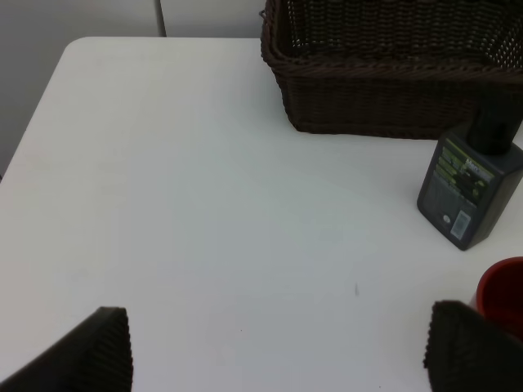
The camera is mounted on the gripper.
[request] Pushing the dark green square bottle at (467, 192) leftward: does that bring it nearer the image centre?
[reply] Yes.
[request] Which of the dark green square bottle at (467, 192) or the red round cup at (503, 291) has the larger y coordinate if y increases upward in the image?
[reply] The dark green square bottle.
[request] If only the right half of the picture were blacked out, would the dark green square bottle at (467, 192) be mostly blacked out too?
[reply] Yes.
